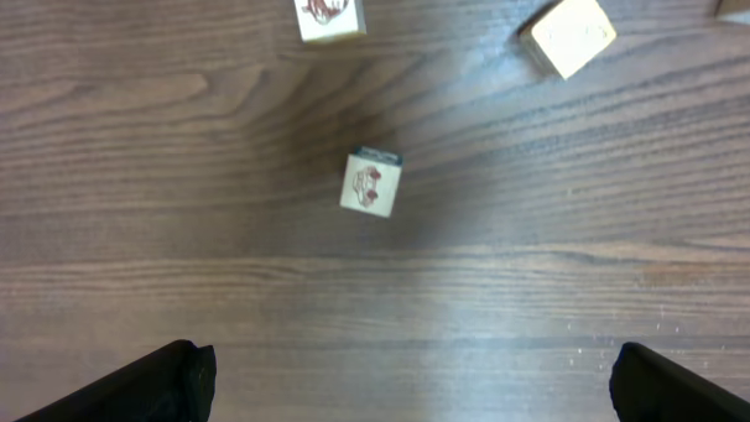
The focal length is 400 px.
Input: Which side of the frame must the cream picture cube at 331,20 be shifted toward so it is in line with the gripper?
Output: right
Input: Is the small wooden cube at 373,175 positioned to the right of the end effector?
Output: nope
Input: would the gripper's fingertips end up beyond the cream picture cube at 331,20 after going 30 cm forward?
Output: yep
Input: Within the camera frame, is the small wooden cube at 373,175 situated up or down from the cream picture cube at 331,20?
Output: down
